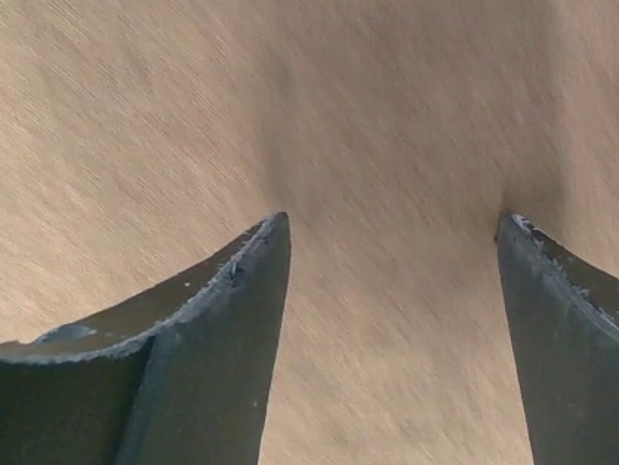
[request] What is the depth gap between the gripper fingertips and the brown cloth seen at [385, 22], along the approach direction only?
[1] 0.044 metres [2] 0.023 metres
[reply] [1] 0.044 metres
